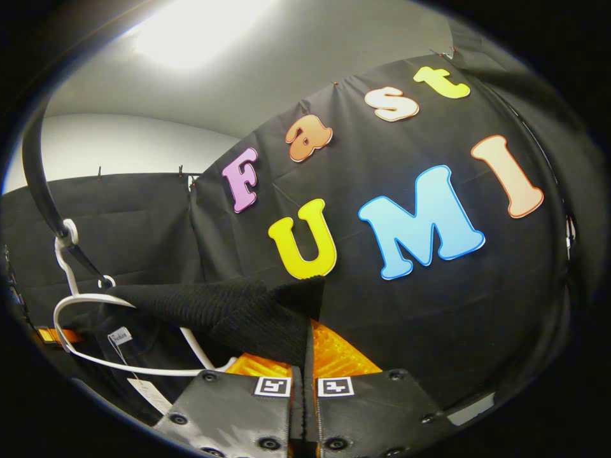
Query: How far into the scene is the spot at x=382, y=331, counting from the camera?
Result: About 614 mm.
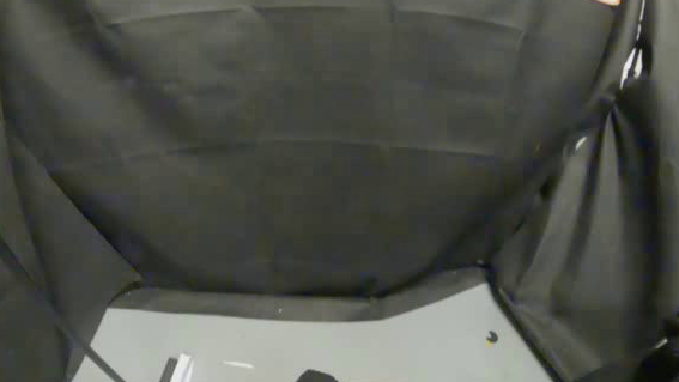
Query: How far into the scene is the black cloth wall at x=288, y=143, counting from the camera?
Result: About 877 mm.
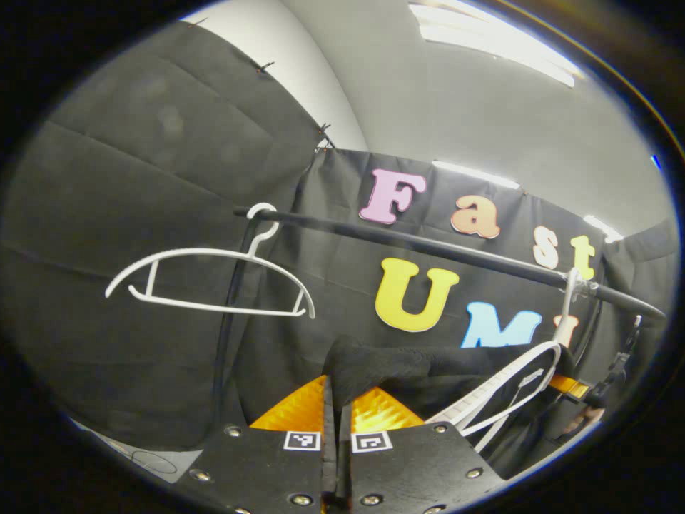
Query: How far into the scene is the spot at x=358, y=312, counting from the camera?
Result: About 919 mm.
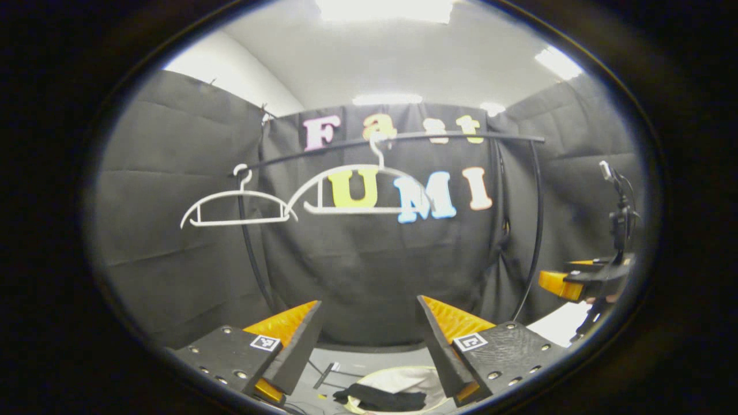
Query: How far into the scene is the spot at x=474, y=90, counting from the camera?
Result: About 2024 mm.
